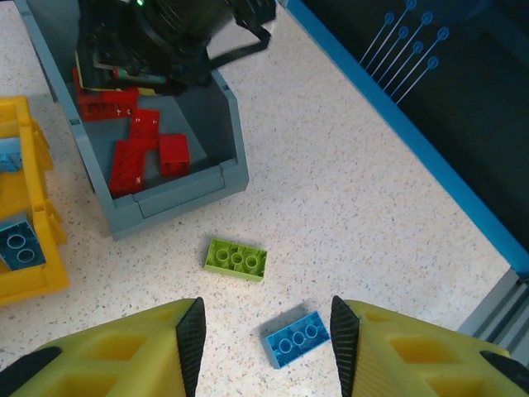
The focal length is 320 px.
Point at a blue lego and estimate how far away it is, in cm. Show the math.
Pixel: (303, 335)
Endpoints: (269, 355), (324, 326)
Size in the image = √((324 - 269)² + (355 - 326)²) = 62 px
Actual size ≈ 6.4 cm
Depth = focal length × actual size / size in the image = 320 × 6.4 / 62 = 33.0 cm
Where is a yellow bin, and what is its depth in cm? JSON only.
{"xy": [28, 186], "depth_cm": 26.5}
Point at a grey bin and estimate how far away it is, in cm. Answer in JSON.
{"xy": [204, 113], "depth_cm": 37.6}
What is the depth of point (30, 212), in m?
0.33
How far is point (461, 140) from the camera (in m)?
0.53
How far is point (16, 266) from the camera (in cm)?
29.1
